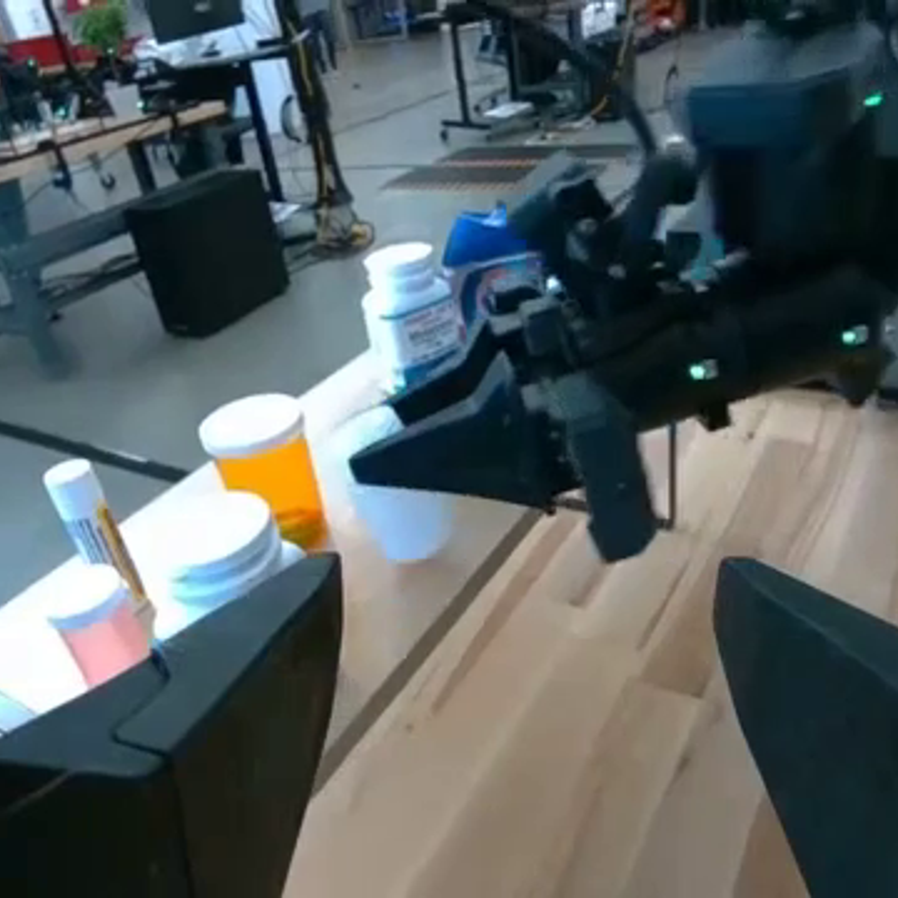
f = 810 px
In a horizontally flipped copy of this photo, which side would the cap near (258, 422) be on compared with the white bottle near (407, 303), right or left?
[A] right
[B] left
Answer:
A
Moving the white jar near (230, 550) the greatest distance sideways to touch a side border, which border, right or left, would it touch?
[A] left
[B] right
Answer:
B
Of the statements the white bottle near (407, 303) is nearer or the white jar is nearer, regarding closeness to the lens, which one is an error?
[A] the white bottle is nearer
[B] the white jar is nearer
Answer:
A
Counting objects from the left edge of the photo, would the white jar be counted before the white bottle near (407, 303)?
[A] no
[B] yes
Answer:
B
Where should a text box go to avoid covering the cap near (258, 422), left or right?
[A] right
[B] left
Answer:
A
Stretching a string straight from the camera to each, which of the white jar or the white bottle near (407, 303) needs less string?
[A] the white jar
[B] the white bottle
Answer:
A
